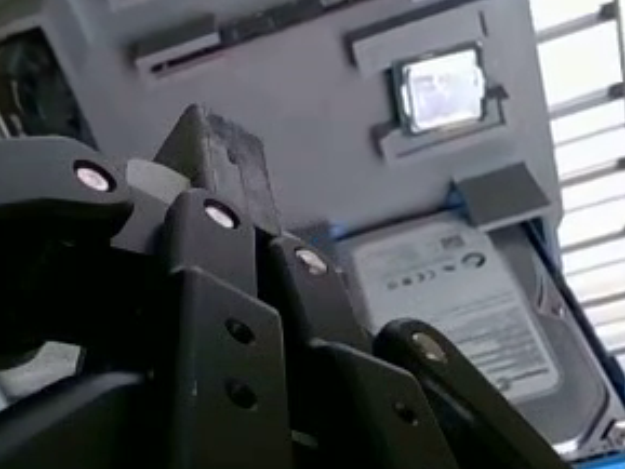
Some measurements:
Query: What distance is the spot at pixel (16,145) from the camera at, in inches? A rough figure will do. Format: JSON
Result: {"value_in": 4}
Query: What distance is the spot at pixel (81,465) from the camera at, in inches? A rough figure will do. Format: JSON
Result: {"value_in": 3}
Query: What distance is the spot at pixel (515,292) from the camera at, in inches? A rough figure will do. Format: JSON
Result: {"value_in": 14}
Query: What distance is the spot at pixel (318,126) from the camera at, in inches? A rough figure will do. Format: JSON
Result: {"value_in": 15}
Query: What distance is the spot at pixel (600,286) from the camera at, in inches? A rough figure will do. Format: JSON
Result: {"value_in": 18}
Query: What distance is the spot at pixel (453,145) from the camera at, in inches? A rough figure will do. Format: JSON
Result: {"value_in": 15}
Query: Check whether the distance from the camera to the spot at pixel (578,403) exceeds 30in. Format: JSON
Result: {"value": false}
